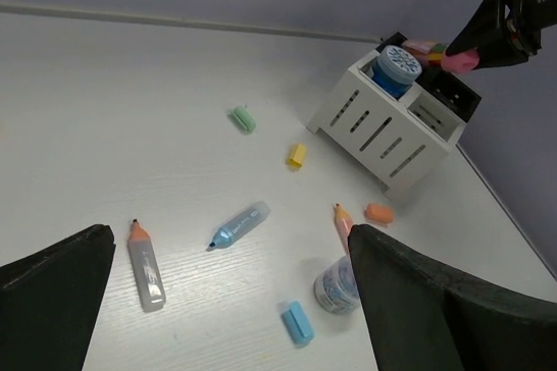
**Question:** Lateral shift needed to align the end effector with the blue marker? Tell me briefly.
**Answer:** Probably 17 millimetres to the right.

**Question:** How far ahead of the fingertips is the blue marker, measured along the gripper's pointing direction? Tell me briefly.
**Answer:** Looks like 213 millimetres.

